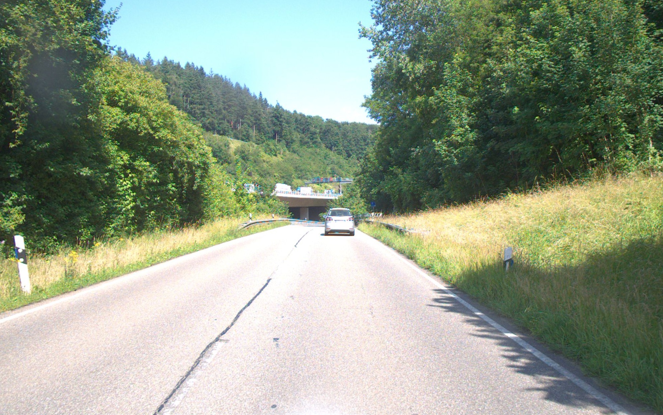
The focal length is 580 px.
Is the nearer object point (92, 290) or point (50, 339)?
point (50, 339)

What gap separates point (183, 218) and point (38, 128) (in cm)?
1399

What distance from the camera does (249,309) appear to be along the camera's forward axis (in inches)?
348

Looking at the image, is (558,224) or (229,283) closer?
(229,283)

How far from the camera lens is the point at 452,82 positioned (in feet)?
122

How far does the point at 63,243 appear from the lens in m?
15.9

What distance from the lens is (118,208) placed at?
63.9 feet

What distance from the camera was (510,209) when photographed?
22088mm

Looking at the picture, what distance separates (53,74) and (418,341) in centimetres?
1290

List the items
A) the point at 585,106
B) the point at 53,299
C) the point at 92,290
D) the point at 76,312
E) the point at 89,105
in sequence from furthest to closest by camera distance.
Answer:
the point at 585,106
the point at 89,105
the point at 92,290
the point at 53,299
the point at 76,312

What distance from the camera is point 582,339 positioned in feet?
20.3

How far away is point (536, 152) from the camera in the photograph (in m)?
33.9

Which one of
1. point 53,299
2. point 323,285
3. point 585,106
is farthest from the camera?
point 585,106

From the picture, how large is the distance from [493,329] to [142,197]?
16.3 m

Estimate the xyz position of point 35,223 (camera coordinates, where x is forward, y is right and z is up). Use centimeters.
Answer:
(1423, -723, -37)

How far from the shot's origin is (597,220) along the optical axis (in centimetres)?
1462

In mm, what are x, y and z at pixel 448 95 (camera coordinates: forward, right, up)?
(36535, 7395, 6777)

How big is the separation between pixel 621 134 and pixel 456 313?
63.2 feet

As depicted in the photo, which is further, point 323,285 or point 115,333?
point 323,285

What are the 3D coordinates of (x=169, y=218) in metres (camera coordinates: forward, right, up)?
(24.72, -6.88, -0.43)

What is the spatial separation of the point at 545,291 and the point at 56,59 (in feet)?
36.8

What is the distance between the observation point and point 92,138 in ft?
58.9

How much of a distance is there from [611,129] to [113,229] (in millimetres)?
20735
